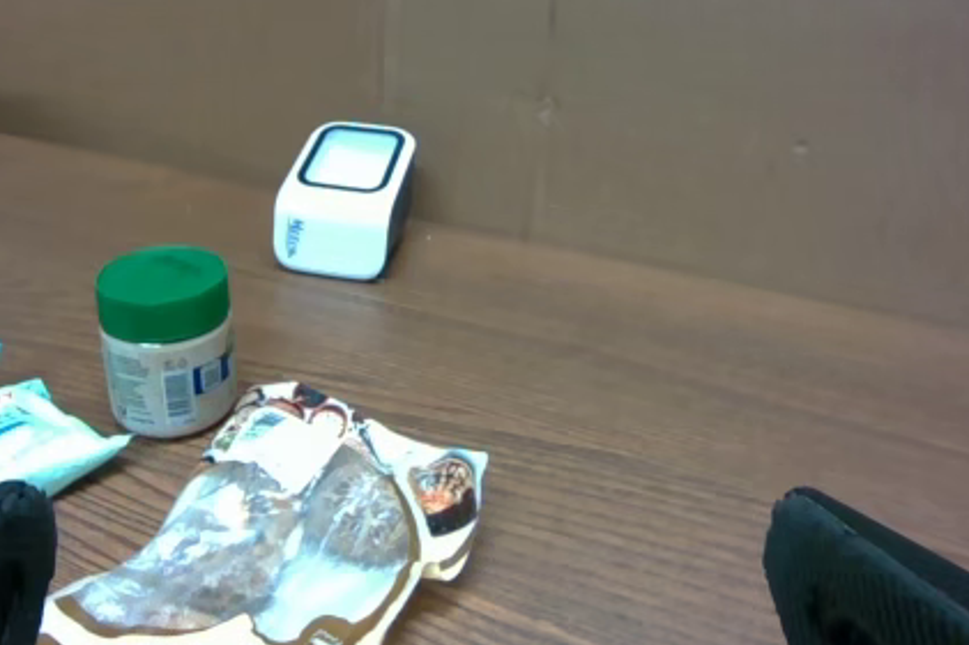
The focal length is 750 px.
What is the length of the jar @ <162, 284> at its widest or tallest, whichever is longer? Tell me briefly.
Based on the photo, the length of the jar @ <162, 284> is estimated at 9.9 centimeters.
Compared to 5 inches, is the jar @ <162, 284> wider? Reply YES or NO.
NO
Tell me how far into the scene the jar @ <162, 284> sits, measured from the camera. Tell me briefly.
Looking through the camera, the jar @ <162, 284> is about 37.2 centimeters away.
